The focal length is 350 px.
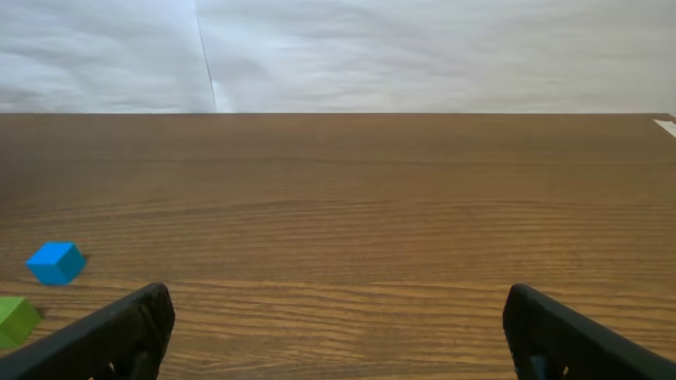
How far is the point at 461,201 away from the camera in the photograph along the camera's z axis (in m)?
0.40

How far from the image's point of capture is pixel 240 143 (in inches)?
20.57

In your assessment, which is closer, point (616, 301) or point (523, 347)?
point (523, 347)

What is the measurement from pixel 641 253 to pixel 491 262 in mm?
148

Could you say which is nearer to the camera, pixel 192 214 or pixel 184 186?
pixel 192 214

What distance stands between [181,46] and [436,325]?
55.4cm

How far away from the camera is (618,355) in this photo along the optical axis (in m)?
0.06

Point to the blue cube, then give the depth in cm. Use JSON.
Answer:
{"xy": [56, 262], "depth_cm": 29.5}

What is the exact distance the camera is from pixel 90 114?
62.2cm

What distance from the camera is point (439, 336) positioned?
0.861 feet

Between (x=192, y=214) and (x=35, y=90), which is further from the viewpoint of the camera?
(x=35, y=90)

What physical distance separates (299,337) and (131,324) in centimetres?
19.8

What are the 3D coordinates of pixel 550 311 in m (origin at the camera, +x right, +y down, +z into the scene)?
(0.049, 0.027, 0.078)

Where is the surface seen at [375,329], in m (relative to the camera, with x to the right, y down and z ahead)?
(0.030, 0.106, 0.268)

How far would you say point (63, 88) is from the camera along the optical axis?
607mm

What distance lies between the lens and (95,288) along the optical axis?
302 millimetres

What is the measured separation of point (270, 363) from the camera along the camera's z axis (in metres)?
0.25

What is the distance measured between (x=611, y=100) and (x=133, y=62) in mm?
808
